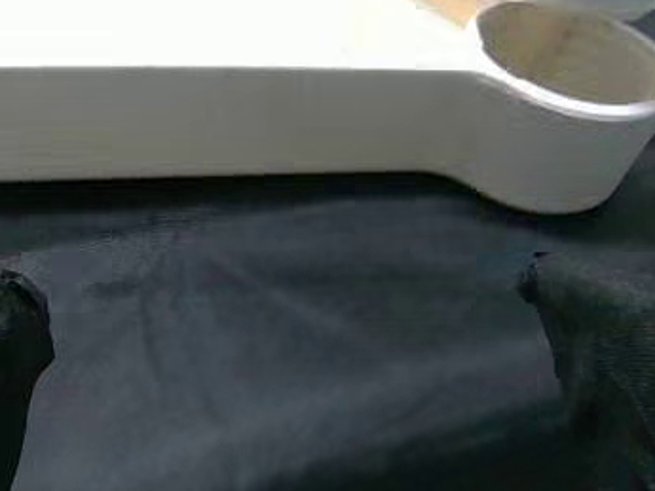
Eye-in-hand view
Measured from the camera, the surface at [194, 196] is 0.201 m away.
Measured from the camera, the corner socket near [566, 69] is 0.228 m away.
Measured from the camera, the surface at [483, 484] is 0.173 m away.
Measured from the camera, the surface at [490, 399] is 0.176 m away.
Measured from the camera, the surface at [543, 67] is 0.230 m away.
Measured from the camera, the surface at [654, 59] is 0.212 m away.
